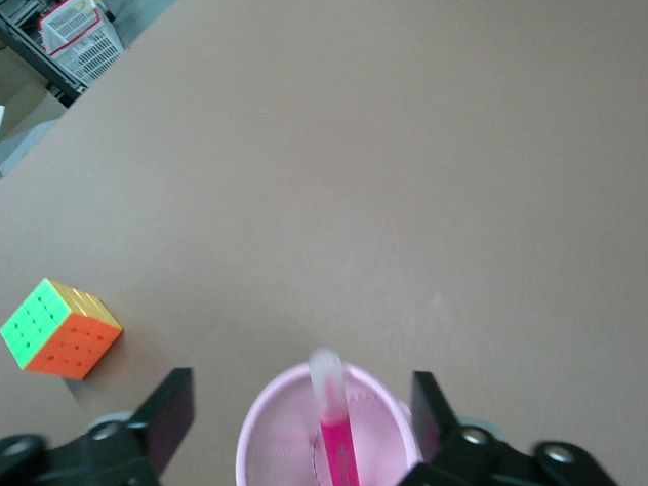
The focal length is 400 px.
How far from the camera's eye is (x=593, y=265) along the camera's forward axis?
0.269 m

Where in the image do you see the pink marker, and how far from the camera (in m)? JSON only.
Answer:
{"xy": [335, 434], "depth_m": 0.198}

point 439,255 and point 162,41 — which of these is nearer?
point 439,255

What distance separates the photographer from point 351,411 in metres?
0.265

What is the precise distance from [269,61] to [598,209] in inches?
15.36

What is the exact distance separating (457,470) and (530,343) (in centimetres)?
20.4

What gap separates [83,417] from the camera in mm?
355

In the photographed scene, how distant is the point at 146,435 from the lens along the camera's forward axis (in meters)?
0.115

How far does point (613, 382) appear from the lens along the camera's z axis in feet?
0.777

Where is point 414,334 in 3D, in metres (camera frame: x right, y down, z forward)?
(0.066, 0.067, 0.290)

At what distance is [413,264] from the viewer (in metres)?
0.313

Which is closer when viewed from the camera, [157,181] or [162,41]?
[157,181]

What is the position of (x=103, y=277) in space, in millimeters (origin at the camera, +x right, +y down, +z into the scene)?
(-236, 37, 424)

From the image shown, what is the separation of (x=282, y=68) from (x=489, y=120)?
25.3cm

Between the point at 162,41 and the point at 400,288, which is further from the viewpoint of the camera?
the point at 162,41

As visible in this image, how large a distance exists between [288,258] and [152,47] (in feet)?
1.480

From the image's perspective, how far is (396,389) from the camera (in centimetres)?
27.8

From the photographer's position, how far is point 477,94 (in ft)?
1.187
